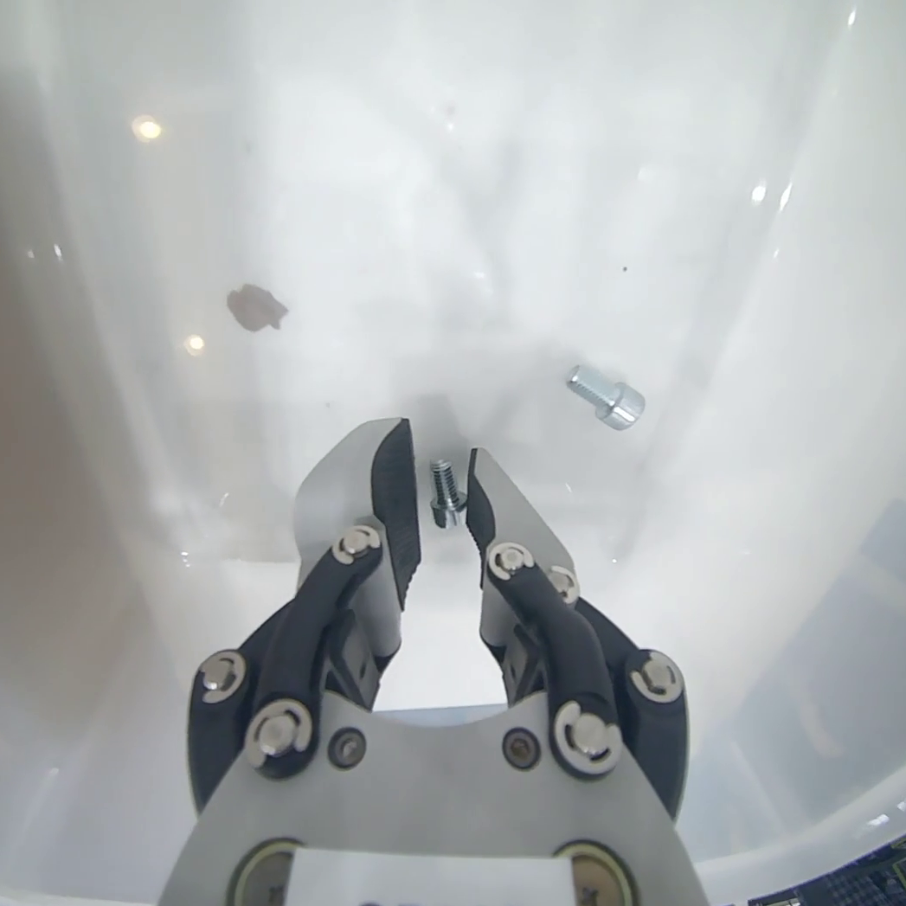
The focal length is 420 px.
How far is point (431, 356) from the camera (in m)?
0.117
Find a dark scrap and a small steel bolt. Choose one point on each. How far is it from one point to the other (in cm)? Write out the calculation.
Dark scrap: at (254, 308), depth ≈ 10.6 cm
Small steel bolt: at (446, 495), depth ≈ 13.8 cm
Offset across the image ≈ 7.3 cm
Depth offset = 13.8 - 10.6 = 3.2 cm
Distance = √(offset across the image² + depth offset²) = √(7.3² + 3.2²) = 8.0 cm
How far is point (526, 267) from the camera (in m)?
0.107
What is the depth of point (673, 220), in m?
0.103
